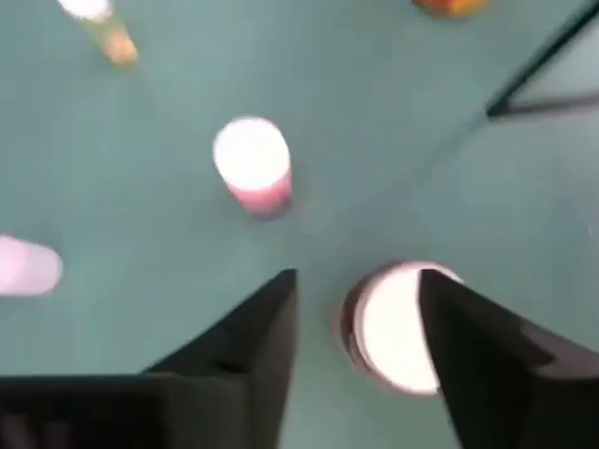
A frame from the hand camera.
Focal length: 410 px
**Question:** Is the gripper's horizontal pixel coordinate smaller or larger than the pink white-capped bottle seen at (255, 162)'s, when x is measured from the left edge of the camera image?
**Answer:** Larger.

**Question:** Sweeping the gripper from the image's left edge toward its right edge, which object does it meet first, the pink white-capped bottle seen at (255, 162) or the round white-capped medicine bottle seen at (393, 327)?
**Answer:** The pink white-capped bottle.

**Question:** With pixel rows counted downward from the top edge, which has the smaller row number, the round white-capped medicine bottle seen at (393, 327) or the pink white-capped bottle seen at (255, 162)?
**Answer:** The pink white-capped bottle.

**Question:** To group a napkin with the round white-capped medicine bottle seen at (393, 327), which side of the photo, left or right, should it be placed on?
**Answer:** Right.

